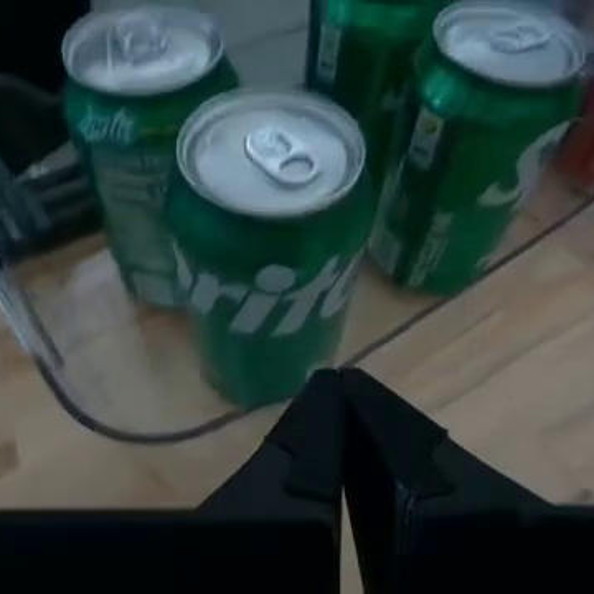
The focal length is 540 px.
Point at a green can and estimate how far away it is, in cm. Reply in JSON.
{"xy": [494, 93], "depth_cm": 18.6}
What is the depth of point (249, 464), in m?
0.07
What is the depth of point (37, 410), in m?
0.24
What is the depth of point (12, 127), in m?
0.29
